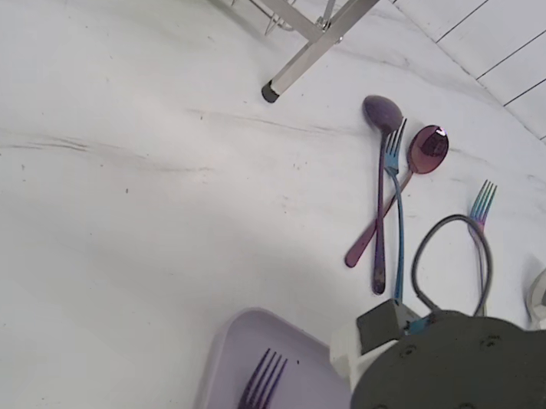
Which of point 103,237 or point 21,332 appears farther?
point 103,237

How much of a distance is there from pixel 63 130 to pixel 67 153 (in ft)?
0.052

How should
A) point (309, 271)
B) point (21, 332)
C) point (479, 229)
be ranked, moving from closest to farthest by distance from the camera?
point (21, 332) < point (309, 271) < point (479, 229)

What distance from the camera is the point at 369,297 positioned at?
1.588ft

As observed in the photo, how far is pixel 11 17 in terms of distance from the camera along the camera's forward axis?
13.74 inches

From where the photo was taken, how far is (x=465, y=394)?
7.08 inches

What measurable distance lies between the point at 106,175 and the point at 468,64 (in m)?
0.526

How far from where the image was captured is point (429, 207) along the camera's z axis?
1.948ft

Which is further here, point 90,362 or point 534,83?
point 534,83

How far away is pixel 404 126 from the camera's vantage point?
59.6 centimetres

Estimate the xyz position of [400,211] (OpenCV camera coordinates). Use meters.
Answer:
(0.115, 0.011, 0.545)

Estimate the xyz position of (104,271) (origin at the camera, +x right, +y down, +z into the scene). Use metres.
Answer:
(-0.111, 0.041, 0.323)

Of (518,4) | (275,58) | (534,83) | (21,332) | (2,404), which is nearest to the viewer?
(2,404)

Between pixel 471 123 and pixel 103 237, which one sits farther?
pixel 471 123

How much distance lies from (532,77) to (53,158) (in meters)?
0.606

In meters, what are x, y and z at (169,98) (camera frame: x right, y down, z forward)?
(-0.084, -0.077, 0.416)

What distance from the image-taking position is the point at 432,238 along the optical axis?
0.561 meters

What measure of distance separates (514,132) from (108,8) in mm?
565

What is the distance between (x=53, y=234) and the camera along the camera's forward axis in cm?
30.9

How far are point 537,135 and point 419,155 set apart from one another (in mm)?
283

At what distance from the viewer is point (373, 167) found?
1.829 feet

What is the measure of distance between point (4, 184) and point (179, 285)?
0.439ft

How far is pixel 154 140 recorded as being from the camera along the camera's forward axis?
39.1cm
